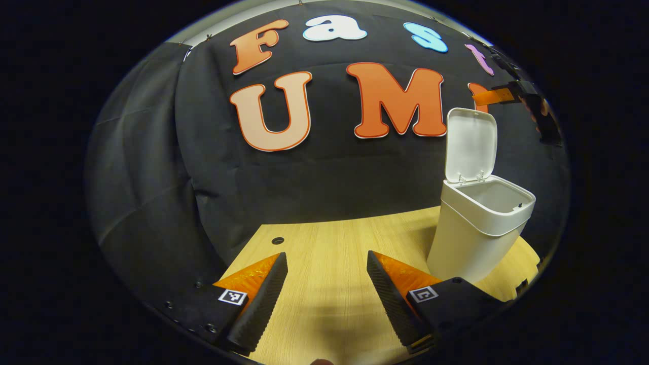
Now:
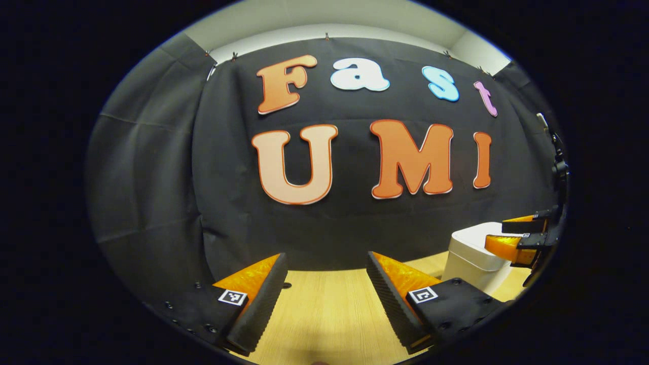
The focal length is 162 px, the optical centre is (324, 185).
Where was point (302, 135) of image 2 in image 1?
[276, 84]
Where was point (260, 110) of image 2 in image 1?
[235, 72]
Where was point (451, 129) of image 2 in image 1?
[440, 74]
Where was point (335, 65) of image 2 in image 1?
[308, 23]
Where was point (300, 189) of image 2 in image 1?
[280, 134]
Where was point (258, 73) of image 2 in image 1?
[231, 43]
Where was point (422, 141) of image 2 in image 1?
[406, 82]
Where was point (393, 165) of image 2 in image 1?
[375, 104]
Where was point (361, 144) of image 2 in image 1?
[338, 86]
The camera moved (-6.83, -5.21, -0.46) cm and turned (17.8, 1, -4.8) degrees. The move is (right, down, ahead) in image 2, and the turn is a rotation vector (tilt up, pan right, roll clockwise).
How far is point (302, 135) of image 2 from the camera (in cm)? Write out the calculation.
Same point in image 1: (276, 84)
Lens distortion: too large to triangulate
Depth ~ 56.0 cm
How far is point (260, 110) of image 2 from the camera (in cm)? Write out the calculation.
Same point in image 1: (235, 72)
Lens distortion: too large to triangulate
Depth ~ 56.9 cm
